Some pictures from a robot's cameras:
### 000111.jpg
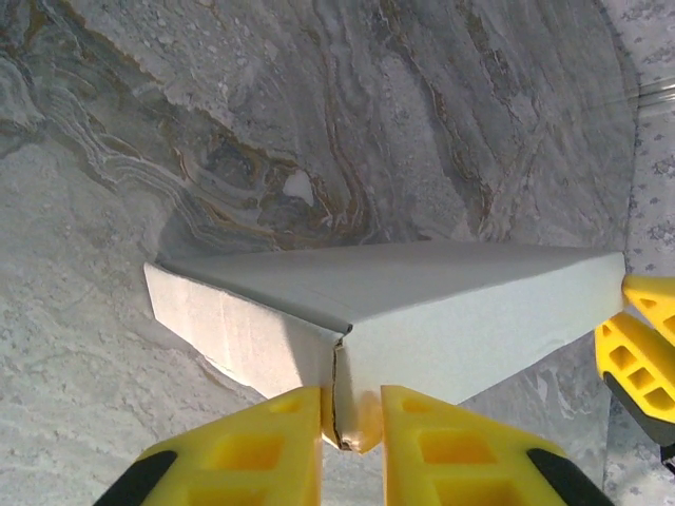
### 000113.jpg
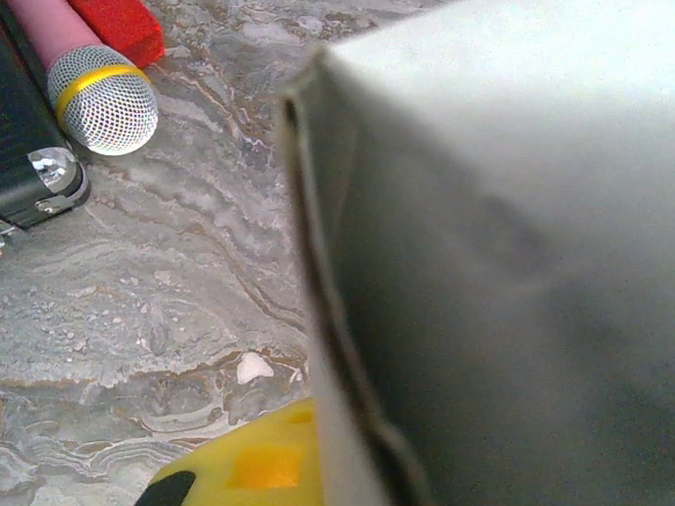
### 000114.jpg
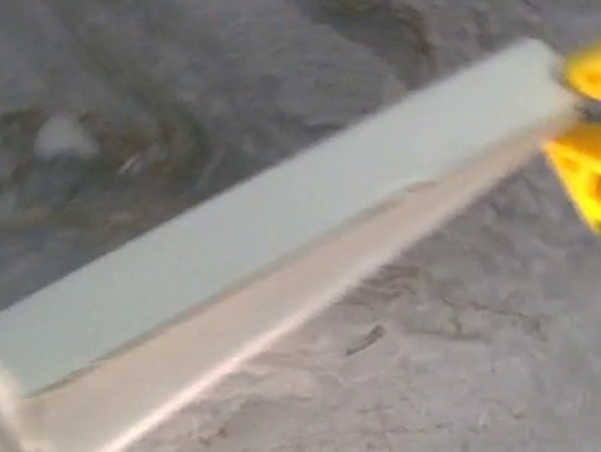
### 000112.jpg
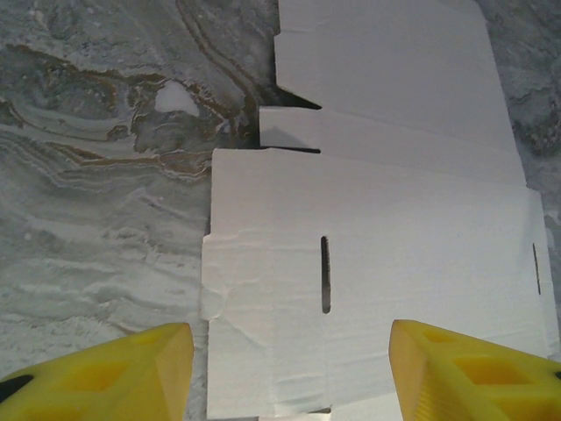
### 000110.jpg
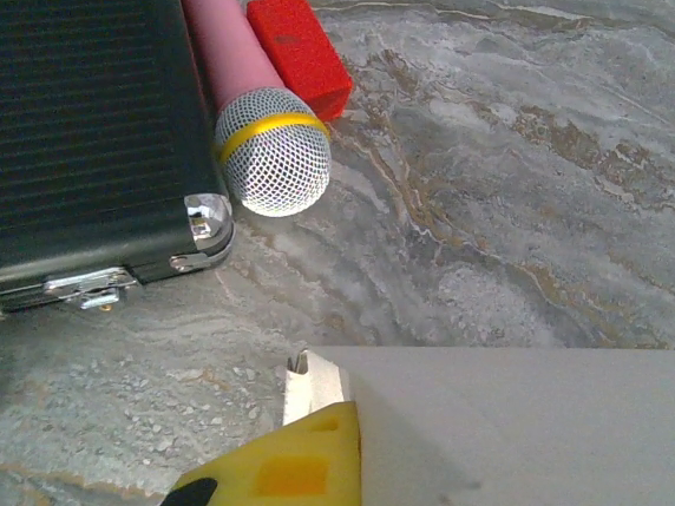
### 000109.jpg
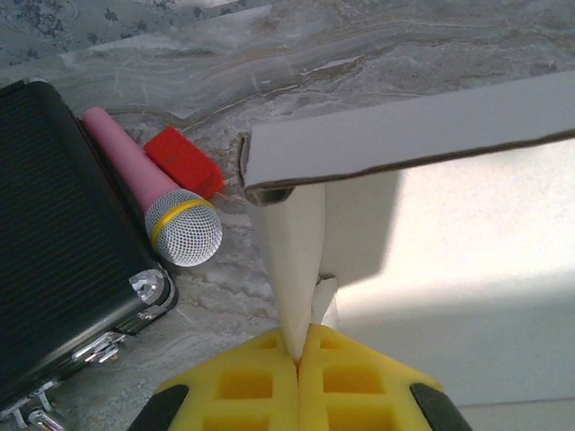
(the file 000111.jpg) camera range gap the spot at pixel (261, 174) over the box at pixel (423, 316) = 11 centimetres
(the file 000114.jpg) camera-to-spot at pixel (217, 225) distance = 17 centimetres
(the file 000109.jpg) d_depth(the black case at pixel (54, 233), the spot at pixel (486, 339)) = 4 centimetres
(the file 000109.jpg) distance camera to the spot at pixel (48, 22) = 35 centimetres
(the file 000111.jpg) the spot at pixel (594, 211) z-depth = 54 centimetres
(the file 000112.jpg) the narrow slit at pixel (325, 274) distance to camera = 18 centimetres
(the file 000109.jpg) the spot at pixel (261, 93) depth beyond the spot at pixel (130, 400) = 11 centimetres
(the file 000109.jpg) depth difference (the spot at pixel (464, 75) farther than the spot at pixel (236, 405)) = 30 centimetres
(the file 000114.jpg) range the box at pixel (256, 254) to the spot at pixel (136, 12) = 21 centimetres
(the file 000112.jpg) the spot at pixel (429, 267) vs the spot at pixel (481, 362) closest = the spot at pixel (481, 362)
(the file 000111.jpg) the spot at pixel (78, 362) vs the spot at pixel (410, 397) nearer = the spot at pixel (410, 397)
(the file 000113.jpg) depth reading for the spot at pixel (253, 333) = 28 centimetres
